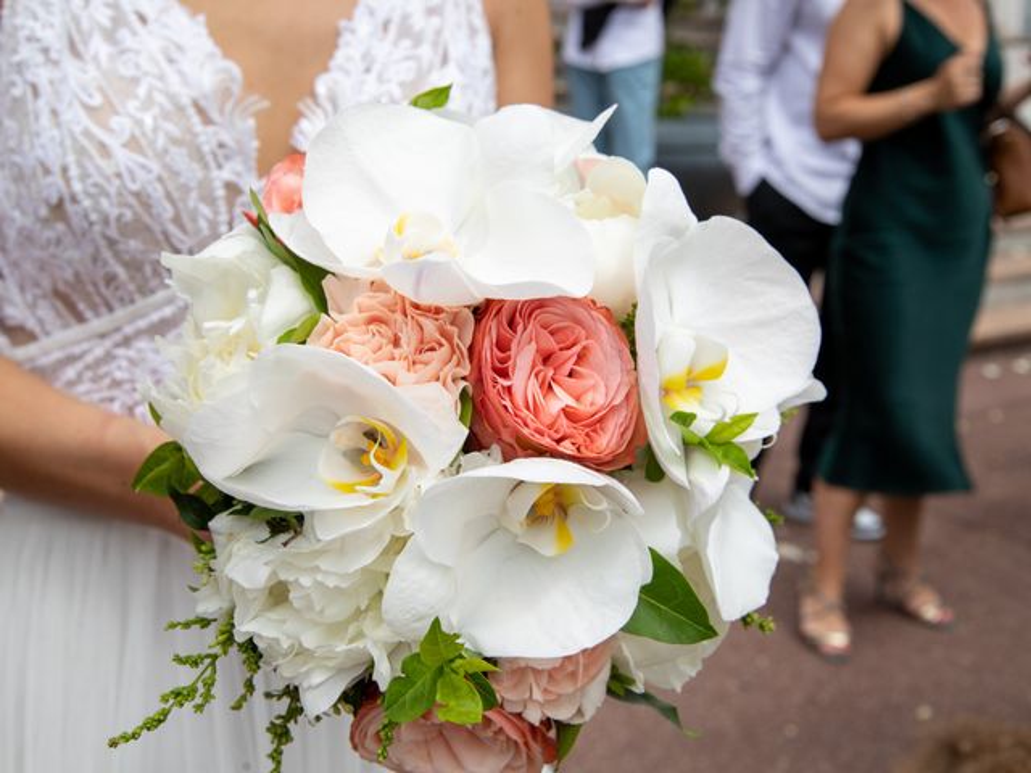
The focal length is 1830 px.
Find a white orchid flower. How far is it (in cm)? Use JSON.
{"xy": [716, 334], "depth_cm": 71.7}
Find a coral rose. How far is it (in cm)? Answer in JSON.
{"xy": [556, 382], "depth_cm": 67.9}
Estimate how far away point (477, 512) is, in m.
0.67
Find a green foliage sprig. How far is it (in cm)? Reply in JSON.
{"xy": [438, 685], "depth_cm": 66.6}
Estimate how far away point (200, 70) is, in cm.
91.3
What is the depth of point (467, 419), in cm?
67.9
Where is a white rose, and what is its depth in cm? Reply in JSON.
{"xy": [226, 319], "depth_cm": 72.3}
